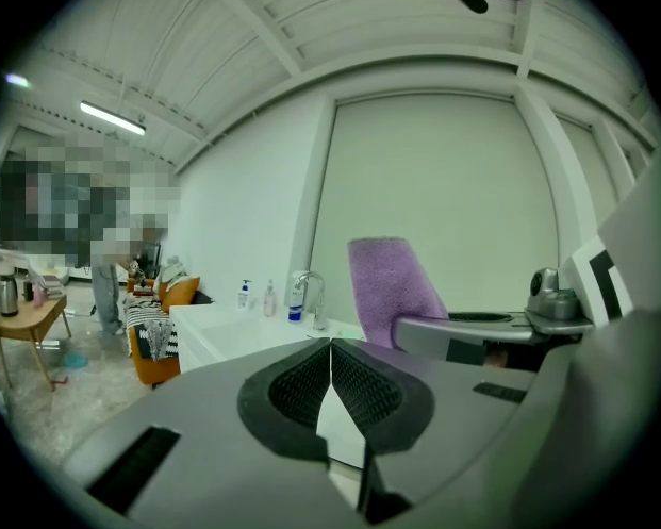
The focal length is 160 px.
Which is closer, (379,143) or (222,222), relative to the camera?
(379,143)

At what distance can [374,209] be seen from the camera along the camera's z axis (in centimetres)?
88.7

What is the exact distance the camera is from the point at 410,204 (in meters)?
0.803

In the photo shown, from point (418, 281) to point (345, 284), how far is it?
2.630ft

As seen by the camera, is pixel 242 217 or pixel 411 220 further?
pixel 242 217

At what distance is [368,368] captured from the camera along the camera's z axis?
0.227ft

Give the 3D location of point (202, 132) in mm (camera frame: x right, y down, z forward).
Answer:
(-1937, -1986, 1612)

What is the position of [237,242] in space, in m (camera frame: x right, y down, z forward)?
(-0.699, -0.166, 1.111)

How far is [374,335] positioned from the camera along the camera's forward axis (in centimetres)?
12.9

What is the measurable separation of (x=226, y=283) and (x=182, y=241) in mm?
1386

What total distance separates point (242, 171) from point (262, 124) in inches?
24.58

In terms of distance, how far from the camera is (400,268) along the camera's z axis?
0.129m

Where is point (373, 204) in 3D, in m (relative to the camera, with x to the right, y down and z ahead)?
(0.250, -0.350, 0.893)

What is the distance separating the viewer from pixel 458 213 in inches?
27.31

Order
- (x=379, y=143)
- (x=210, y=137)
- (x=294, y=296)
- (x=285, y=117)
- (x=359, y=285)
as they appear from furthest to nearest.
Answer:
(x=210, y=137), (x=285, y=117), (x=379, y=143), (x=294, y=296), (x=359, y=285)

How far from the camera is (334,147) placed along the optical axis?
1.053m

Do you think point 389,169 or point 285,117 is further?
point 285,117

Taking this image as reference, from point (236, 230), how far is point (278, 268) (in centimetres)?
56.5

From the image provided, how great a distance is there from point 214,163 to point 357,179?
197.8 centimetres

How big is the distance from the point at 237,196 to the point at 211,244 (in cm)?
51.8

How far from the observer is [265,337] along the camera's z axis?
0.704m

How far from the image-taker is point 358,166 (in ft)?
3.141

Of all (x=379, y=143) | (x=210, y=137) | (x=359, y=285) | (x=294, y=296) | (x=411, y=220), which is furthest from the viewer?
(x=210, y=137)
